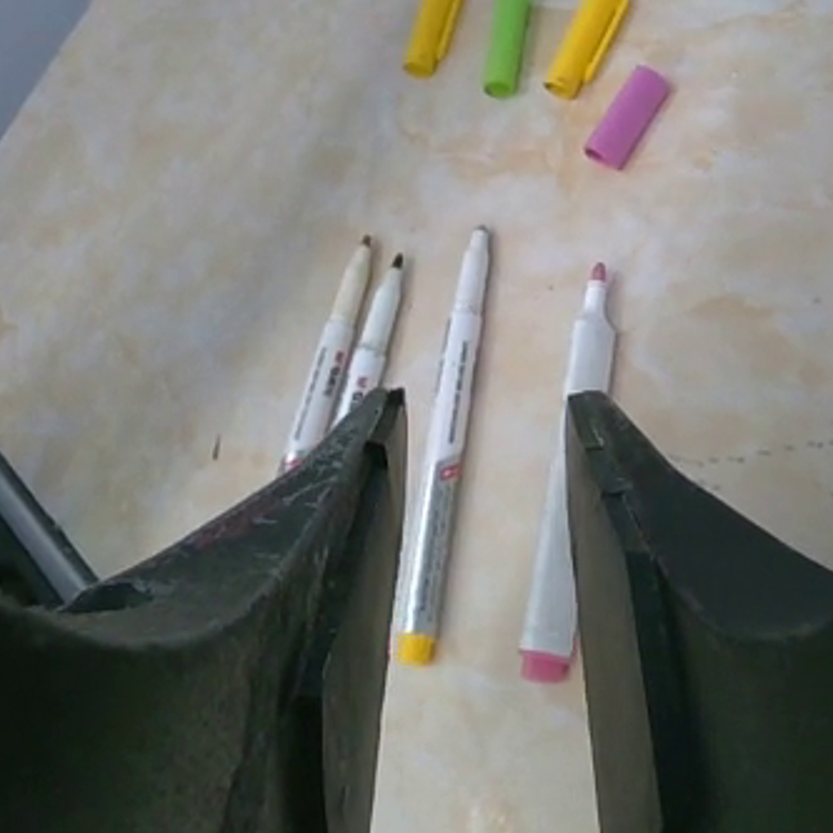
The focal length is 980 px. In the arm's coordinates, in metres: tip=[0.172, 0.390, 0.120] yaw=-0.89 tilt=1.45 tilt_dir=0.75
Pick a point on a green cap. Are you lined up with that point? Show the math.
Green cap: pixel (504, 63)
Where the gripper would land if it went straight down: (732, 593)
Offset right in the image: about -0.049 m
Offset up in the image: about 0.178 m
Image right, in the arm's axes = (cos(yaw), sin(yaw)) = (cos(-0.89), sin(-0.89)) = (0.629, -0.777)
Image up, in the arm's axes = (-sin(yaw), cos(yaw)) = (0.777, 0.629)
Move = offset right * image right + offset up * image up = -0.049 * (0.629, -0.777) + 0.178 * (0.777, 0.629) = (0.107, 0.150) m
Goal = tip + move = (0.172, 0.390) + (0.107, 0.150) = (0.279, 0.540) m
Length of the move = sqrt(0.107^2 + 0.150^2) = 0.184 m
Lined up (within 0.02 m)? 0.184 >= 0.02, so no
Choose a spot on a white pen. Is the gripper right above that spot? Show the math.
White pen: pixel (454, 391)
Where the gripper would land if it went straight down: (732, 593)
Offset right in the image: about -0.071 m
Offset up in the image: about 0.065 m
Image right, in the arm's axes = (cos(yaw), sin(yaw)) = (cos(-0.89), sin(-0.89)) = (0.629, -0.777)
Image up, in the arm's axes = (-sin(yaw), cos(yaw)) = (0.777, 0.629)
Move = offset right * image right + offset up * image up = -0.071 * (0.629, -0.777) + 0.065 * (0.777, 0.629) = (0.006, 0.096) m
Goal = tip + move = (0.172, 0.390) + (0.006, 0.096) = (0.178, 0.486) m
Length of the move = sqrt(0.006^2 + 0.096^2) = 0.096 m
Lined up (within 0.02 m)? 0.096 >= 0.02, so no
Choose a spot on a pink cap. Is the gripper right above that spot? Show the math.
Pink cap: pixel (644, 91)
Where the gripper would land if it went straight down: (732, 593)
Offset right in the image: about -0.002 m
Offset up in the image: about 0.143 m
Image right, in the arm's axes = (cos(yaw), sin(yaw)) = (cos(-0.89), sin(-0.89)) = (0.629, -0.777)
Image up, in the arm's axes = (-sin(yaw), cos(yaw)) = (0.777, 0.629)
Move = offset right * image right + offset up * image up = -0.002 * (0.629, -0.777) + 0.143 * (0.777, 0.629) = (0.110, 0.092) m
Goal = tip + move = (0.172, 0.390) + (0.110, 0.092) = (0.282, 0.482) m
Length of the move = sqrt(0.110^2 + 0.092^2) = 0.143 m
Lined up (within 0.02 m)? 0.143 >= 0.02, so no
